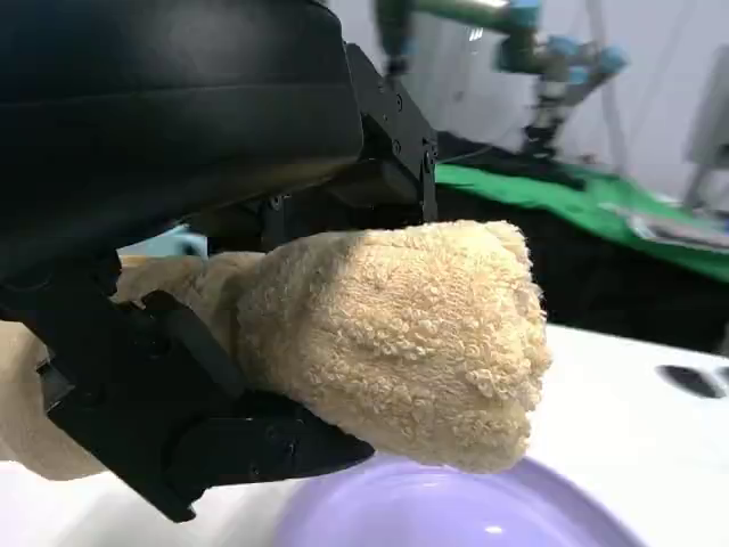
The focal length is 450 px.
Of the two, the lilac plate at column 456, row 506 and the surface at column 564, row 459, which one is farther back? The surface at column 564, row 459 sits farther back.
At what distance from the camera does the surface at column 551, row 206 appear? 30.1 inches from the camera.
What's the camera's distance to the towel at column 399, row 343? 3.4 inches.
